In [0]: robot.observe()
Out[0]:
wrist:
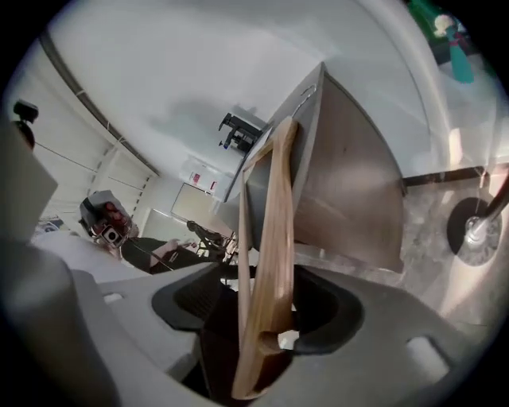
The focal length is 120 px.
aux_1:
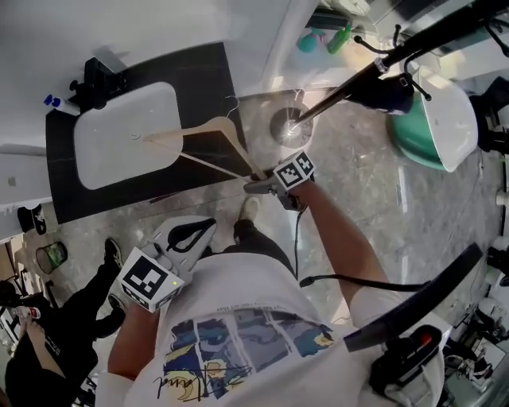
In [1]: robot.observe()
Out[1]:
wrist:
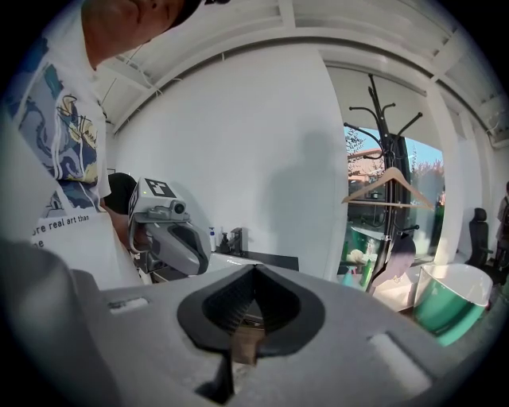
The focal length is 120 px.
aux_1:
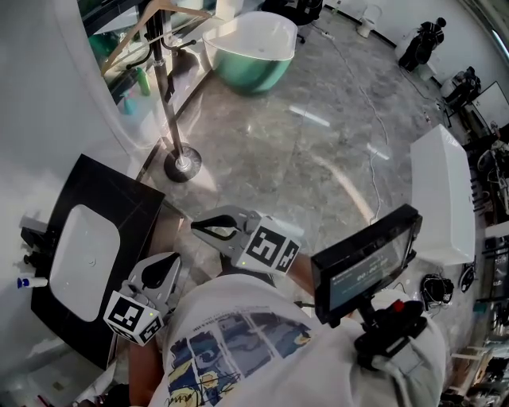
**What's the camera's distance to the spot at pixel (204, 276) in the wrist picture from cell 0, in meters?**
Roughly 0.067 meters from the viewpoint.

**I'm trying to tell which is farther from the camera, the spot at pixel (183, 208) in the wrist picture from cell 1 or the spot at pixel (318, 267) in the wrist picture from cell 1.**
The spot at pixel (318, 267) in the wrist picture from cell 1, by depth.

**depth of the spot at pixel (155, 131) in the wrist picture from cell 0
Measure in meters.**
Depth: 0.865 meters.

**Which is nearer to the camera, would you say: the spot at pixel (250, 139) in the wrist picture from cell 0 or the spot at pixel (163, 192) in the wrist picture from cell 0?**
I'd say the spot at pixel (250, 139) in the wrist picture from cell 0.

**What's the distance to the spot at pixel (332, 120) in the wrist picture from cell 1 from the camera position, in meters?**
0.613 meters.

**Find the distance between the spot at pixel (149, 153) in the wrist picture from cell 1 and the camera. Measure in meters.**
The spot at pixel (149, 153) in the wrist picture from cell 1 sits about 1.133 meters away.

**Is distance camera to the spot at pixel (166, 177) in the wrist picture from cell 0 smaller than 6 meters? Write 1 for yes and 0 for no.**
1

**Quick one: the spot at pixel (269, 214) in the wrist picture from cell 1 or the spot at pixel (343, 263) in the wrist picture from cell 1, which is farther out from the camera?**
That would be the spot at pixel (343, 263) in the wrist picture from cell 1.

